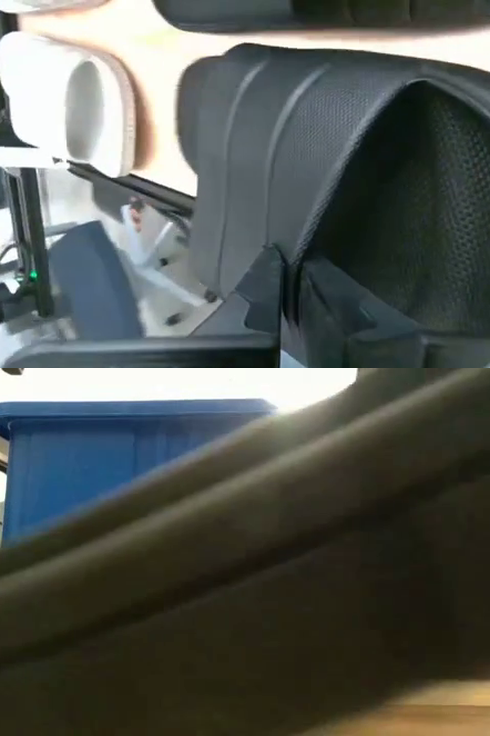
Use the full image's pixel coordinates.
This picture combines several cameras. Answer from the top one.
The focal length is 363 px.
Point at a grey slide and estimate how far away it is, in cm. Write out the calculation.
Pixel: (81, 102)
Endpoints: (52, 153), (81, 47)
Span in the image = √((81 − 52)² + (153 − 47)²) = 110 px
True span ≈ 9.7 cm
Depth = focal length × true span / span in the image = 363 × 9.7 / 110 = 32.0 cm
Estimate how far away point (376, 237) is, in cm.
12.2
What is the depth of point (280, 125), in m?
0.120
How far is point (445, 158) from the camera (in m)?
0.105
